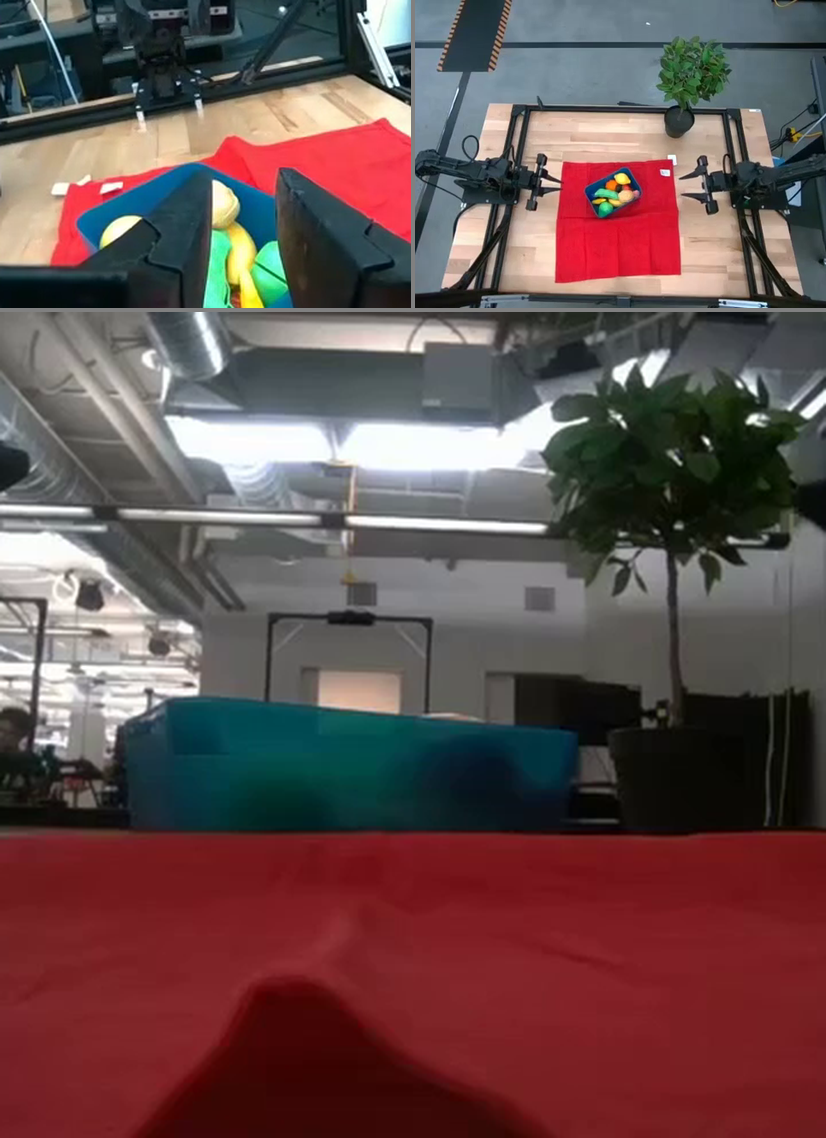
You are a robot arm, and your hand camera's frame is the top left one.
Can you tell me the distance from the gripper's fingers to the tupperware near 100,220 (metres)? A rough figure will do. 0.28 m.
